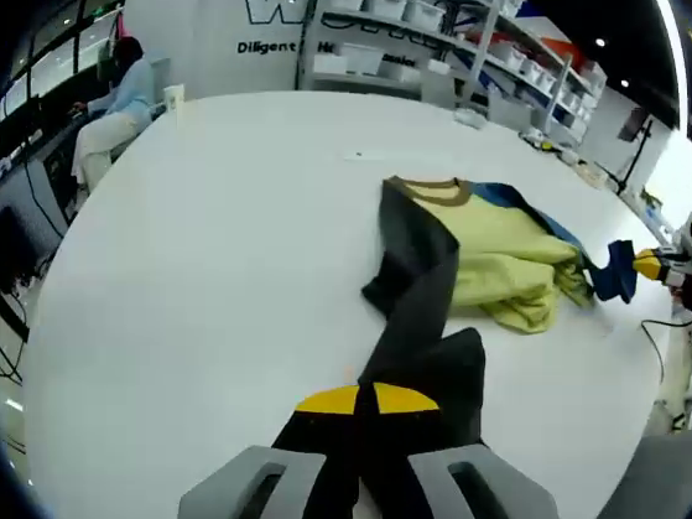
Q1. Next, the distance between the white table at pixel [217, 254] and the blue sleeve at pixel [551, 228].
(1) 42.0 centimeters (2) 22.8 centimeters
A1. 1

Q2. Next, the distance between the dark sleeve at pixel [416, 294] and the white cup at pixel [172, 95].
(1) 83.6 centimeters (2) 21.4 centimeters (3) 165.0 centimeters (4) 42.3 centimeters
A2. 1

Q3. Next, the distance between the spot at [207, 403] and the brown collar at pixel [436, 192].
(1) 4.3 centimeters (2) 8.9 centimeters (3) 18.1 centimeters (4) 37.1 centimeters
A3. 4

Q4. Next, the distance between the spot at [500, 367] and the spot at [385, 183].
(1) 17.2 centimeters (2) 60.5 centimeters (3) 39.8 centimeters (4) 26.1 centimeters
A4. 4

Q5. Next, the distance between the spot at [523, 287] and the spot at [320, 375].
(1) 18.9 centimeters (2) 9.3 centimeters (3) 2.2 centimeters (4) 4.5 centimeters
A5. 1

